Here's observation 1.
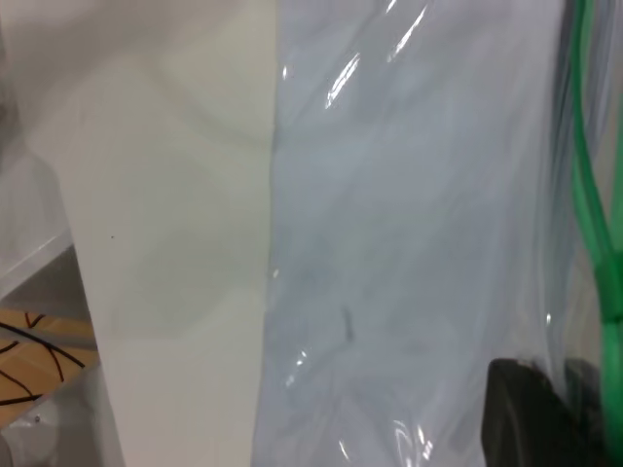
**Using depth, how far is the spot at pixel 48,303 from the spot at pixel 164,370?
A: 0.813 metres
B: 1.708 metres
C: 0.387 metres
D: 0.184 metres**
A

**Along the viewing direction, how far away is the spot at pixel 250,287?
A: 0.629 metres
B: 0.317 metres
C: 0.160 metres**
B

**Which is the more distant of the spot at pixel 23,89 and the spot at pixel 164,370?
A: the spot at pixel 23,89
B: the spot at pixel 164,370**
A

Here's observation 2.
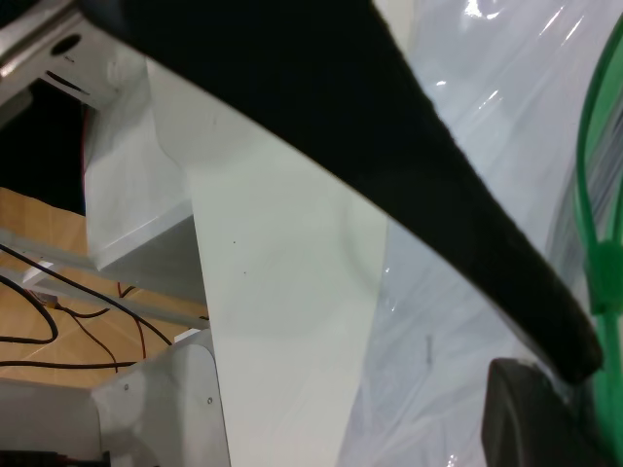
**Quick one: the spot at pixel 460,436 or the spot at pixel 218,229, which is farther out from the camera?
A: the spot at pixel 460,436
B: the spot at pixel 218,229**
B

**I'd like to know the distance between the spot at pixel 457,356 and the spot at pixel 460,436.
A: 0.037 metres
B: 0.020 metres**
A

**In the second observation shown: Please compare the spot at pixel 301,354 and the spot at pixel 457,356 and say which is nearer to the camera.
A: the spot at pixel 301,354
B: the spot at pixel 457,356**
B

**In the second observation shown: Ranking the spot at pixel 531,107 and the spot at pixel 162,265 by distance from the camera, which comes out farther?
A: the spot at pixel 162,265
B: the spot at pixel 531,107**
A

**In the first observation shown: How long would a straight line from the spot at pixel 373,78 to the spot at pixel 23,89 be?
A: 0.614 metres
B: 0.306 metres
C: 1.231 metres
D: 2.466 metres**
B

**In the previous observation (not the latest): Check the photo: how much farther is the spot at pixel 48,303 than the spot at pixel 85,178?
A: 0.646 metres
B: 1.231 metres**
A

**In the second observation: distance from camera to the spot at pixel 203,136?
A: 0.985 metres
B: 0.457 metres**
B

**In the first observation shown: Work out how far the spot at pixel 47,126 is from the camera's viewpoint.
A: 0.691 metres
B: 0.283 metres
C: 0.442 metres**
C

